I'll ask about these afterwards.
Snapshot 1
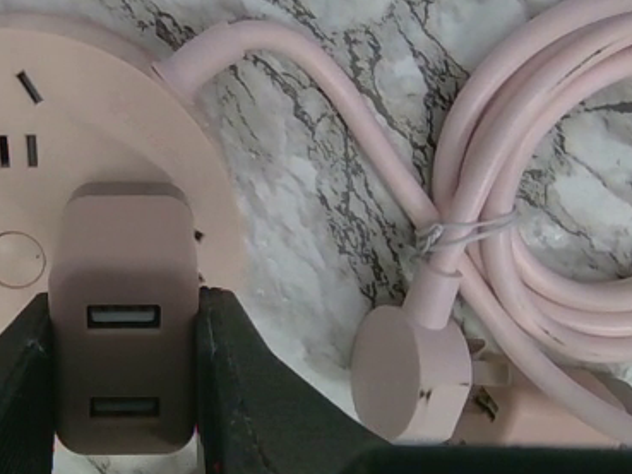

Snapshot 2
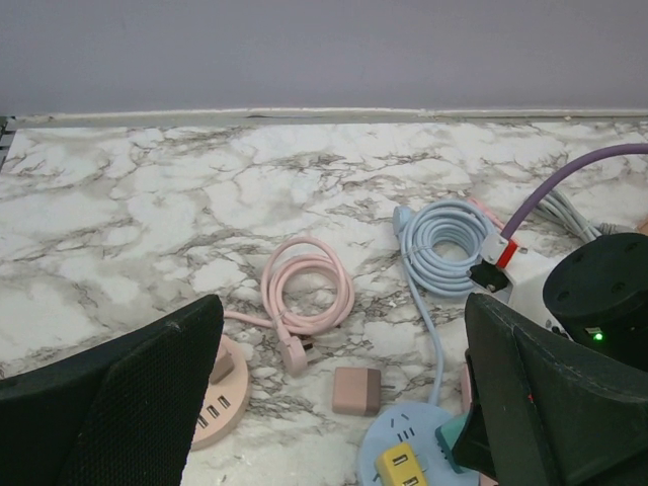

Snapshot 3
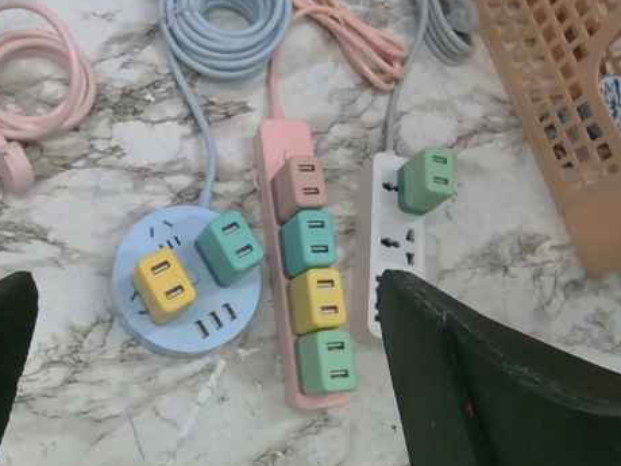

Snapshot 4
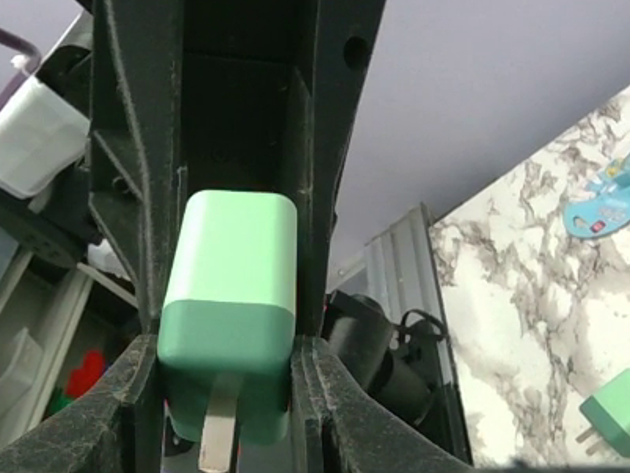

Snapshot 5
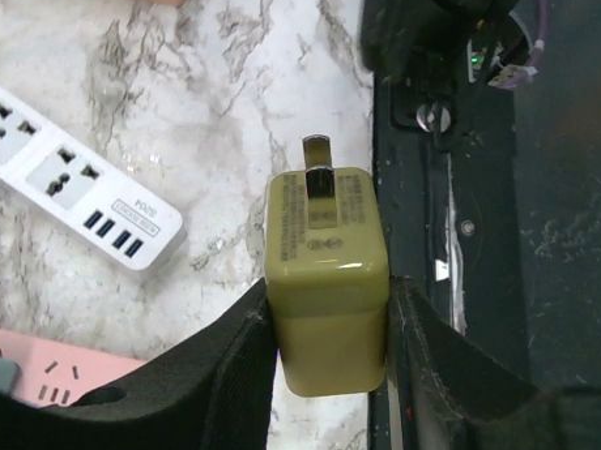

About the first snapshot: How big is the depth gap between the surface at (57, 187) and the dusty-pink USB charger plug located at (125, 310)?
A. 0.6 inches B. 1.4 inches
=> B
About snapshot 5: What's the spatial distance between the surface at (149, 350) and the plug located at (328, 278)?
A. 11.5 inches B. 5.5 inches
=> A
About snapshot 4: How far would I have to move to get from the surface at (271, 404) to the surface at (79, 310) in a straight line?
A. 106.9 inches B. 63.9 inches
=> A
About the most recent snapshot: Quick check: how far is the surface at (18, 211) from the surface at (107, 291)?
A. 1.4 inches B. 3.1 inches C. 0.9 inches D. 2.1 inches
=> B
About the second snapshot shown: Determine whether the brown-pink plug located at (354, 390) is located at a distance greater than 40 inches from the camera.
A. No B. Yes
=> A
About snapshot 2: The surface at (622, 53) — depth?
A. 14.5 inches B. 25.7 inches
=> B
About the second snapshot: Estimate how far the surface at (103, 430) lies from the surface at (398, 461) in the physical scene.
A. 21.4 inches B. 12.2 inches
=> B
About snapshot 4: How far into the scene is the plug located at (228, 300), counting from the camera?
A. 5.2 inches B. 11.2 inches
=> A
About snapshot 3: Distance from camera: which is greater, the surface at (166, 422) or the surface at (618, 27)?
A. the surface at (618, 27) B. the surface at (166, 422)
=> A
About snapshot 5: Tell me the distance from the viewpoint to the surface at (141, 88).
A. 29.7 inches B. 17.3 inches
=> B
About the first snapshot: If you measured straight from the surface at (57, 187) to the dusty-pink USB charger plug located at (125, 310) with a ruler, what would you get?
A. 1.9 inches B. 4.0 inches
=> A
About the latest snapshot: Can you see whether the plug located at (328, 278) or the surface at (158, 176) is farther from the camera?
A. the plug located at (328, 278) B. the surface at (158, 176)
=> B
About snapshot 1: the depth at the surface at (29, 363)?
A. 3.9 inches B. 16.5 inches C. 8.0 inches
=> A
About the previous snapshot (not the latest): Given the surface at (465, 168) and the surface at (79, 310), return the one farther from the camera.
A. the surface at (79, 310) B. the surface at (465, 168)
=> A
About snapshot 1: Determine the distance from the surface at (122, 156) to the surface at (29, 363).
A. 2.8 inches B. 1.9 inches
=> A
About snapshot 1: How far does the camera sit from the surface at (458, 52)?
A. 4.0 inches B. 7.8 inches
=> B
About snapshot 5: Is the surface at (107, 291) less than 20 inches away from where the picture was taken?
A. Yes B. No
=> A
